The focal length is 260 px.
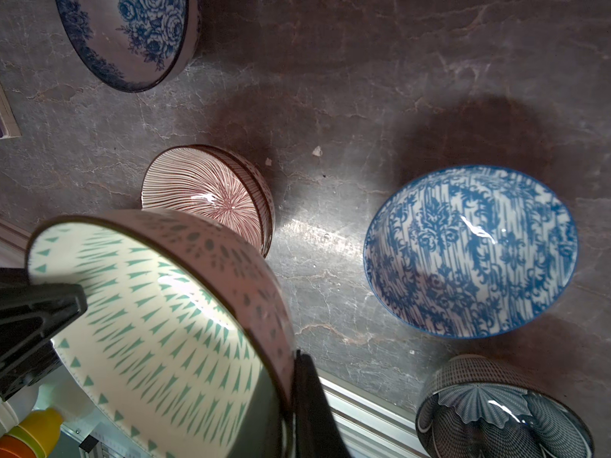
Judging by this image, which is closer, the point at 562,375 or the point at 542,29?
the point at 542,29

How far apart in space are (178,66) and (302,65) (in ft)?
0.313

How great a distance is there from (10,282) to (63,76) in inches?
11.46

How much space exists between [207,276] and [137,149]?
0.281 m

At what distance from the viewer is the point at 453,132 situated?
20.1 cm

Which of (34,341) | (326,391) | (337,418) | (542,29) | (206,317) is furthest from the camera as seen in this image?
(326,391)

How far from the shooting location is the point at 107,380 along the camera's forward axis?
0.388 ft

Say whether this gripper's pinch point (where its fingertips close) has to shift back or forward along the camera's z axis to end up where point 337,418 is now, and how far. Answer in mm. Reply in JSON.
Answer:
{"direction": "back", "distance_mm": 22}

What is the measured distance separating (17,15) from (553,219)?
1.666ft

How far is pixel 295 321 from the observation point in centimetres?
30.4

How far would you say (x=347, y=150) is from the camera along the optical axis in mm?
223

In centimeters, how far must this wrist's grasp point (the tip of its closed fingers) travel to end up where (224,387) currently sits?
5.5

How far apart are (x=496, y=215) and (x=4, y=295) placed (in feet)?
0.901

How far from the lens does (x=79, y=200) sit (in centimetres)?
32.2

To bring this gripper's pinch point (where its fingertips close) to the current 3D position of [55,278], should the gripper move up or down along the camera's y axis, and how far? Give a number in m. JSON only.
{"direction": "up", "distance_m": 0.029}

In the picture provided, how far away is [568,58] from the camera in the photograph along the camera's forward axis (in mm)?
173

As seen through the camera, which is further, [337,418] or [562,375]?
[562,375]

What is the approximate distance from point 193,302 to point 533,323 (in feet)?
0.922

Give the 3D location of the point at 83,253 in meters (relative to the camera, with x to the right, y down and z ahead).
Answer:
(-0.093, 0.010, 0.100)

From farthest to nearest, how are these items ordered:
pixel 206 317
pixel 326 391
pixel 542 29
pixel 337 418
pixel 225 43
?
pixel 326 391 → pixel 225 43 → pixel 542 29 → pixel 206 317 → pixel 337 418

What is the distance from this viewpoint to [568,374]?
0.252 meters

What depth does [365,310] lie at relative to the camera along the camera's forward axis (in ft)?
0.909

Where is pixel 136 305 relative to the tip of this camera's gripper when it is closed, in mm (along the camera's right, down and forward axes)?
(-82, -12, 33)

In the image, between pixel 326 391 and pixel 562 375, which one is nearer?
pixel 562 375

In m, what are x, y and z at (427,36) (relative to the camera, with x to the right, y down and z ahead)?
(0.084, -0.125, 0.184)

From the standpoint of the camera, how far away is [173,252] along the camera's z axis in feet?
0.208

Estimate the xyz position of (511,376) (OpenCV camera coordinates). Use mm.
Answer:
(152, 102, 207)
